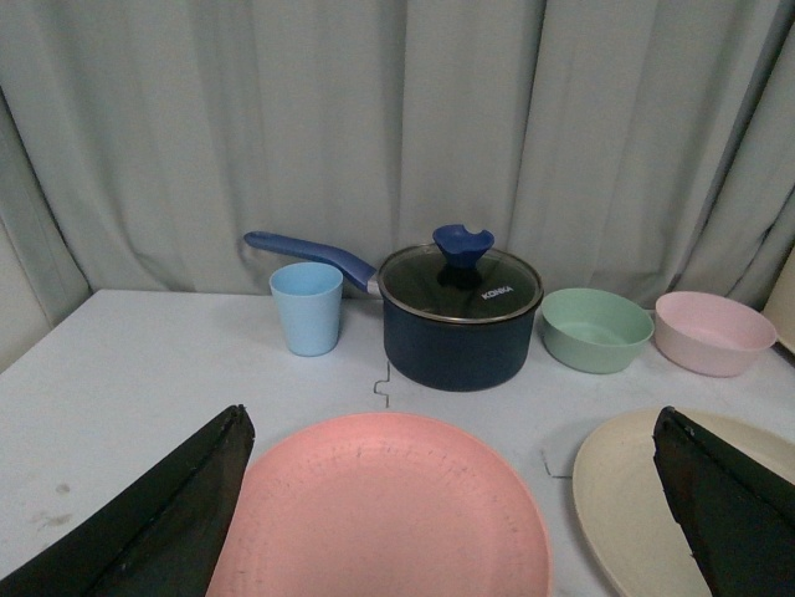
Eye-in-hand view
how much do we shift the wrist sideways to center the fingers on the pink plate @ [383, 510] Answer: Probably 0.7 in left.
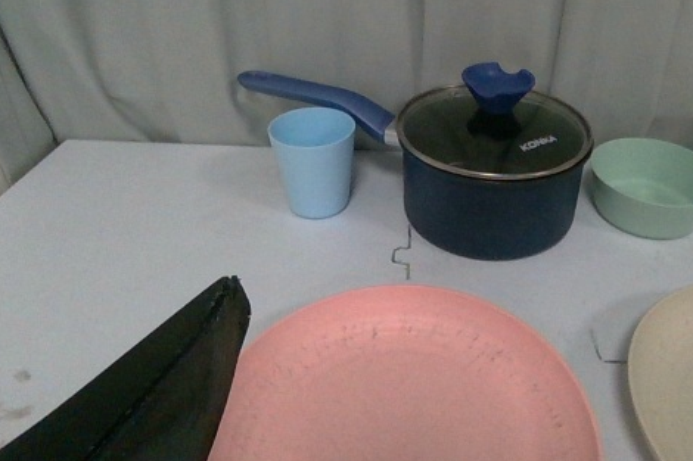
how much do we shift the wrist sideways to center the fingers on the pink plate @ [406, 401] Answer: Probably 0.7 in left.
